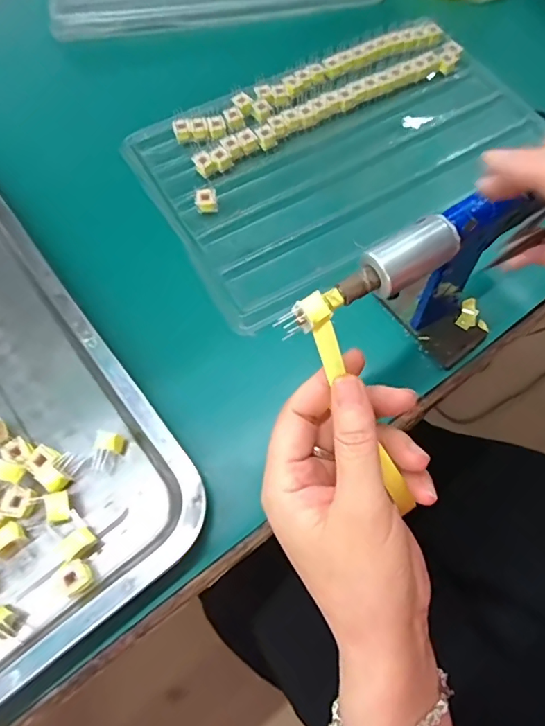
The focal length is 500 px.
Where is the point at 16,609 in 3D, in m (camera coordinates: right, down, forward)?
(-0.139, 0.135, 0.295)

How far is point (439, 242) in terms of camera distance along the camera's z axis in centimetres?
23.5

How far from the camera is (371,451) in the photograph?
8.63 inches

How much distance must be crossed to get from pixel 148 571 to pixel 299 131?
1.172 feet

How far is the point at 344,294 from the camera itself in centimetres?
22.7

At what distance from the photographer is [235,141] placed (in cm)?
40.3

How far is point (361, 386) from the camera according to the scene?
8.89 inches

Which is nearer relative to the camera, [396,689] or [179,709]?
[396,689]

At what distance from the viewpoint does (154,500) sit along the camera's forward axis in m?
0.312

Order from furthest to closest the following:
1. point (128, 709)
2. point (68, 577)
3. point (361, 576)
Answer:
point (128, 709) → point (68, 577) → point (361, 576)

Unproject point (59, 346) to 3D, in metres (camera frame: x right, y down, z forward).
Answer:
(-0.144, -0.012, 0.354)

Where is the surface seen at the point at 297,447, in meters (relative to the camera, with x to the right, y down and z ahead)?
(0.013, 0.039, 0.238)

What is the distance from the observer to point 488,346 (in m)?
0.344

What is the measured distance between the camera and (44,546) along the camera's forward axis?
30.7 centimetres

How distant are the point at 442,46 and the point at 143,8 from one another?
288 mm

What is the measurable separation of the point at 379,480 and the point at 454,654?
0.871ft

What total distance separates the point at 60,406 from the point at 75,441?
27mm

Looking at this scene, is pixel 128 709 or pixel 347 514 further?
pixel 128 709

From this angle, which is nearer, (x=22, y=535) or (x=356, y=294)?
(x=356, y=294)

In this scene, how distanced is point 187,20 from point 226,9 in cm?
4.1

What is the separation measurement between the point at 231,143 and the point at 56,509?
11.62 inches

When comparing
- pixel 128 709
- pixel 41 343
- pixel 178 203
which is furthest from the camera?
pixel 128 709

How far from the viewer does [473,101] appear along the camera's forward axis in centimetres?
43.5
